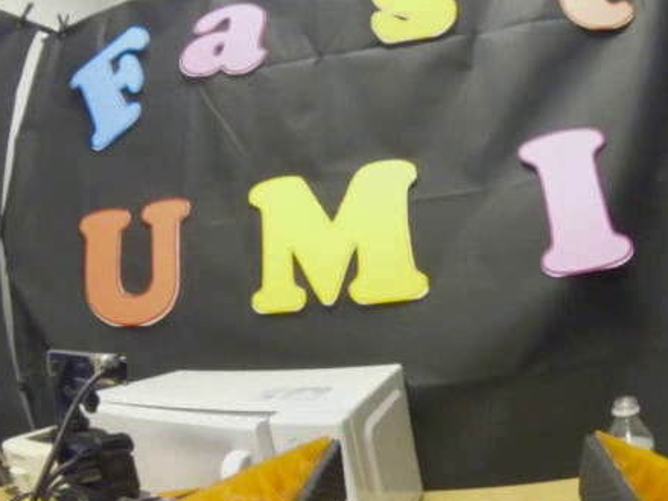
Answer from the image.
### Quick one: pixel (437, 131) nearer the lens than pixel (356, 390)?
Nope.

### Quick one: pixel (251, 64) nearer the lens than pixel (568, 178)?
Nope.

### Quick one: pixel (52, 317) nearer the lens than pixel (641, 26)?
Nope.

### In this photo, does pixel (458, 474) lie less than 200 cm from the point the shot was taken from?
Yep.

